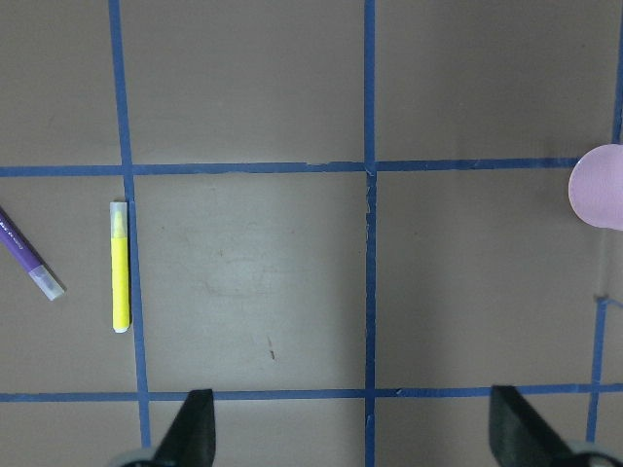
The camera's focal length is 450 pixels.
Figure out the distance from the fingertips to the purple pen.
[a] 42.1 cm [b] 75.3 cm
[a]
